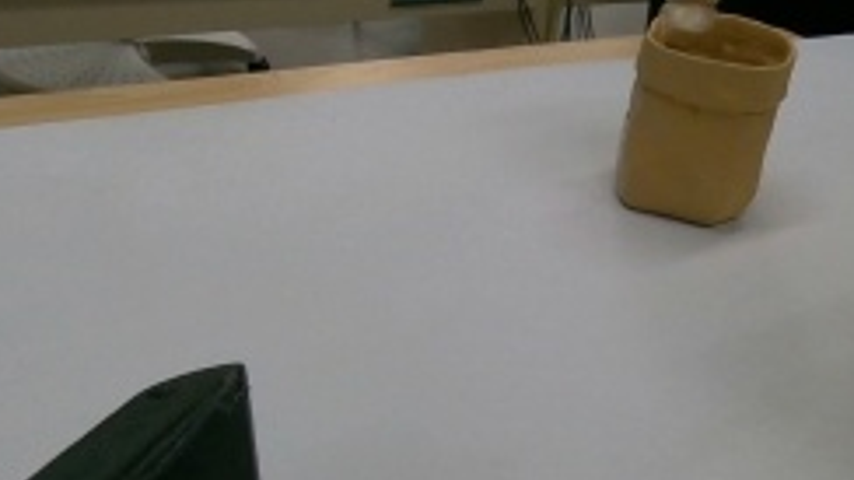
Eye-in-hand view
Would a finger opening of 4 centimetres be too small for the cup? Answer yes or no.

yes

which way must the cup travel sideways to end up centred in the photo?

left

